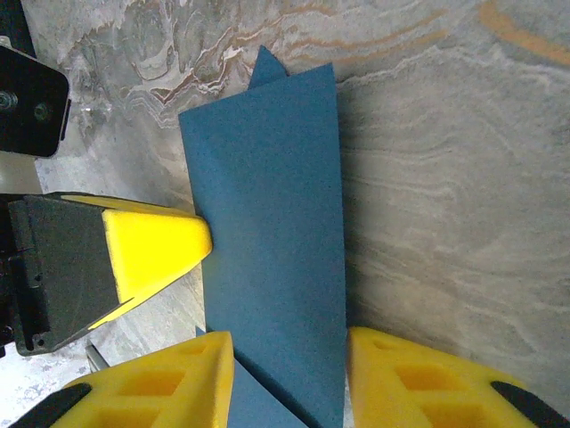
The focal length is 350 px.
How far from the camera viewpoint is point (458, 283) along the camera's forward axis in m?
0.072

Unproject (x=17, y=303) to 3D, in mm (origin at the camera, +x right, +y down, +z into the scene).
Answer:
(-107, 35, 136)

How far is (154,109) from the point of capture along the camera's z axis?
6.63 inches

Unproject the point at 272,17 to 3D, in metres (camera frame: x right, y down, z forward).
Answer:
(-0.004, -0.054, 0.095)

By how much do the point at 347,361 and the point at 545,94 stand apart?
73 mm

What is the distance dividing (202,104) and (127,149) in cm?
10.1

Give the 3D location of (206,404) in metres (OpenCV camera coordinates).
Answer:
(-0.016, 0.037, 0.067)

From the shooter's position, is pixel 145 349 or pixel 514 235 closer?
pixel 514 235

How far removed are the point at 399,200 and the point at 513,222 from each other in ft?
0.075

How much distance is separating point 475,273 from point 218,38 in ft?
0.343

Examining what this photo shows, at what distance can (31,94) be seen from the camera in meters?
0.152

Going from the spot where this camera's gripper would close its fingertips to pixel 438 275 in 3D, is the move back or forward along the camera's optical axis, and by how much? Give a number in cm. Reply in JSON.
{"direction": "back", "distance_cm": 1.8}

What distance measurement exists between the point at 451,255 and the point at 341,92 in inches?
1.77

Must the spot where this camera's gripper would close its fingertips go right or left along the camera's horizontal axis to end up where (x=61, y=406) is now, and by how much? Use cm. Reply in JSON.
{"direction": "left", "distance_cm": 3.9}

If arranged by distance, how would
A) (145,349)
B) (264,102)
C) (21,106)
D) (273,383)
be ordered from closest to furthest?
(264,102), (273,383), (21,106), (145,349)

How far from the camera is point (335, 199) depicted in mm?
86

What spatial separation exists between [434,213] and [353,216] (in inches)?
0.85

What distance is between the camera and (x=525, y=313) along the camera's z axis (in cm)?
6.4

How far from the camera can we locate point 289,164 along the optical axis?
95 millimetres

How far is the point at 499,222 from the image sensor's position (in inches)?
2.50

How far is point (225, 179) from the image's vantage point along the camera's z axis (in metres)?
0.126

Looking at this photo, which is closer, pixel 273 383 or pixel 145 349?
pixel 273 383

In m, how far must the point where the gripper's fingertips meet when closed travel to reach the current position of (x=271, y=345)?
0.033

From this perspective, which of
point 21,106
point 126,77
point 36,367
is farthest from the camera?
point 36,367

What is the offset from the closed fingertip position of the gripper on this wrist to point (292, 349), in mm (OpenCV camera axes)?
(1, 8, 19)

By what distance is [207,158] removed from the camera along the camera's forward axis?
5.23 inches

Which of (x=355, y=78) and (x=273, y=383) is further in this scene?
(x=273, y=383)
